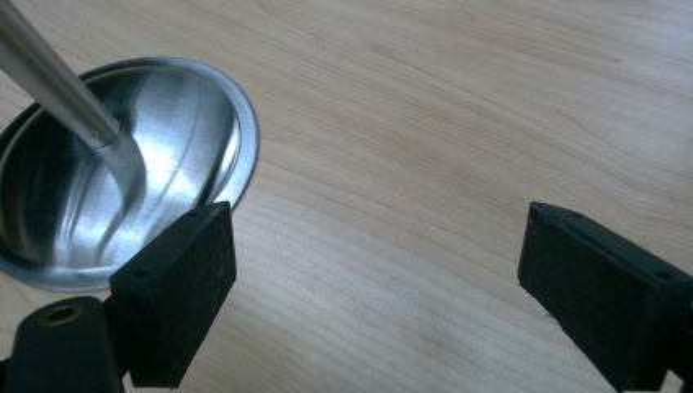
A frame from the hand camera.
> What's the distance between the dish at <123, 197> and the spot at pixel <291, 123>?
From the dish at <123, 197> to the spot at pixel <291, 123> it is 0.093 meters.
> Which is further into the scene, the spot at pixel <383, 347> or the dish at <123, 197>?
Comparing the spot at pixel <383, 347> with the dish at <123, 197>, the object at greater depth is the dish at <123, 197>.
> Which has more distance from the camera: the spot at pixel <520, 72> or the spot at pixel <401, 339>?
For the spot at pixel <401, 339> versus the spot at pixel <520, 72>, the deeper object is the spot at pixel <520, 72>.
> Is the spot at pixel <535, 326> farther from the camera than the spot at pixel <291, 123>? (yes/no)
No.
